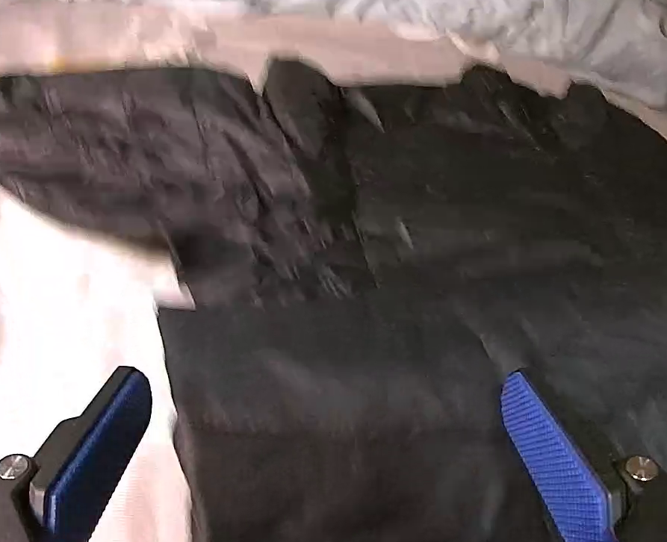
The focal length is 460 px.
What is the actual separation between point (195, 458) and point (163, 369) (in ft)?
0.142

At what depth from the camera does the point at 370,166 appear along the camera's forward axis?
0.290 metres

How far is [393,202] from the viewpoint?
0.264 metres

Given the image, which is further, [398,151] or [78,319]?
[398,151]

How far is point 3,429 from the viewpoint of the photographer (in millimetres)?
137

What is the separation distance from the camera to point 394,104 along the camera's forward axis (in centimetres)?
34.9

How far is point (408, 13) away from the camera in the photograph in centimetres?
49.4

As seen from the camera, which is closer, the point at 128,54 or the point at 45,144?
the point at 45,144

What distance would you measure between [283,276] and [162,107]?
5.49 inches

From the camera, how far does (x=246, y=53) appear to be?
40.3 cm

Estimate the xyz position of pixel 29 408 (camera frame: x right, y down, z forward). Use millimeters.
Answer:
(-119, 56, 146)

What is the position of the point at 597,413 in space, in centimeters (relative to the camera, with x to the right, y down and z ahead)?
(12.4, 6.9, 18.4)

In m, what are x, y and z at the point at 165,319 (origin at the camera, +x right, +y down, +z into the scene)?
(-0.072, 0.022, 0.189)

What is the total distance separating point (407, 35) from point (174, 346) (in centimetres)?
46.7

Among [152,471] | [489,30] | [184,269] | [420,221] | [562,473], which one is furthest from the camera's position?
[489,30]

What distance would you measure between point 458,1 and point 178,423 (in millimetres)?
558

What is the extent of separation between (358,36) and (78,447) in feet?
1.648

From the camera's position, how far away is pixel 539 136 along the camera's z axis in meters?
0.356

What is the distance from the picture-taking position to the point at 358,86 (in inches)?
13.98

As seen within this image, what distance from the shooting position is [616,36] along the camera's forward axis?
53.5 cm

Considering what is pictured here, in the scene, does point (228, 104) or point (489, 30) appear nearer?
point (228, 104)

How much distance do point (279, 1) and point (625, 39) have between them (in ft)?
1.712

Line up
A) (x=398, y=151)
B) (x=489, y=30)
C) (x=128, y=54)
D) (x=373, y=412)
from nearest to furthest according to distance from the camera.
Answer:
1. (x=373, y=412)
2. (x=398, y=151)
3. (x=128, y=54)
4. (x=489, y=30)
